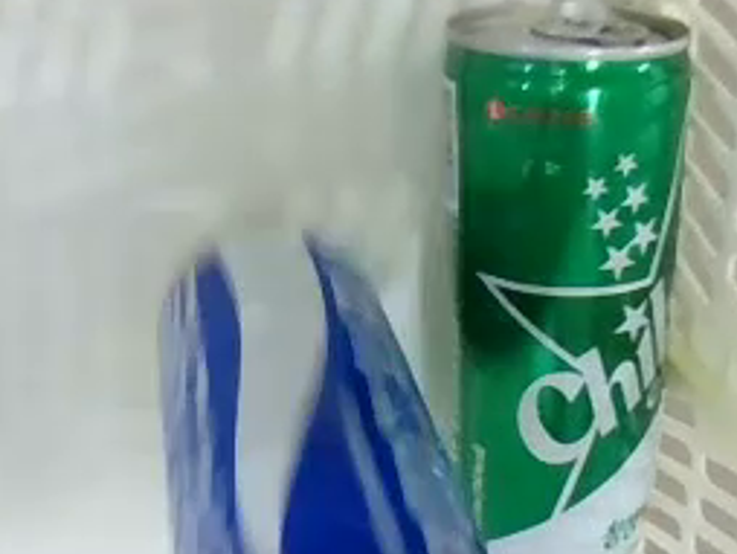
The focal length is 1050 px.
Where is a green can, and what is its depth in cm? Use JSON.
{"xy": [570, 94], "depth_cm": 18.7}
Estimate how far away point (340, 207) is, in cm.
24.1
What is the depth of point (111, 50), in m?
0.214
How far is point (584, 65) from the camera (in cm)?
18.4
